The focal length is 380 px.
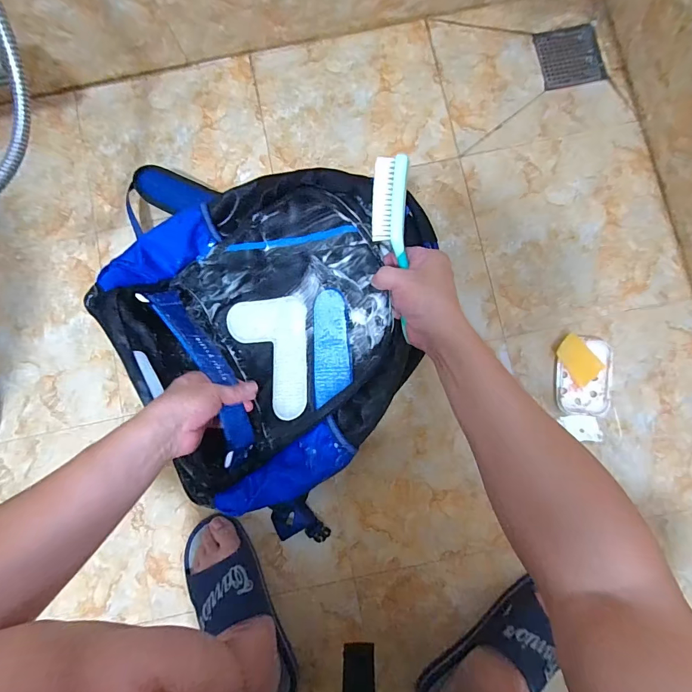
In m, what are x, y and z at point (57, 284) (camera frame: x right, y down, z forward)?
(-0.456, -0.097, 0.607)

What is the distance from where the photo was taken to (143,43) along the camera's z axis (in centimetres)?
57.8

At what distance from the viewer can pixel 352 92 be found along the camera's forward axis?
624 millimetres

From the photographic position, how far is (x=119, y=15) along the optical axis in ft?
1.763

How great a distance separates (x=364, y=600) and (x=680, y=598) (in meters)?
0.421

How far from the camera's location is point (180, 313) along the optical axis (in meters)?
0.498

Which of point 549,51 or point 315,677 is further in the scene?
point 549,51

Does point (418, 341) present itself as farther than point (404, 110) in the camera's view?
No

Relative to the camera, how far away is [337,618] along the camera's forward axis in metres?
0.558

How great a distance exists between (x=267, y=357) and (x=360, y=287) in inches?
6.48

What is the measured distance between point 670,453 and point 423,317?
48.7cm

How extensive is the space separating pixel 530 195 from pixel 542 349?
0.802 ft

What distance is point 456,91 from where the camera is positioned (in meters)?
0.620

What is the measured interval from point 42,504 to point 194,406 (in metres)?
0.139

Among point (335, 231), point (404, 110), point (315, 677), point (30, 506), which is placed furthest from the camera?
point (404, 110)

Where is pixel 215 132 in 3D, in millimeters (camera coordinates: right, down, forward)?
(-212, -348, 625)

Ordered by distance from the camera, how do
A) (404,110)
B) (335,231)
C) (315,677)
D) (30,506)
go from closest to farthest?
(30,506), (335,231), (315,677), (404,110)

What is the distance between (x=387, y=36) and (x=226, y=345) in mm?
566

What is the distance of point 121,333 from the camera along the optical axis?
451mm

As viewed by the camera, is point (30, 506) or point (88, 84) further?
point (88, 84)

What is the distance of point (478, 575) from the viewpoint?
55.1cm

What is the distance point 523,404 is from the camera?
325 mm

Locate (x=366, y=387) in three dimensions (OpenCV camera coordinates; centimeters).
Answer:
(2.5, 5.0, 46.5)
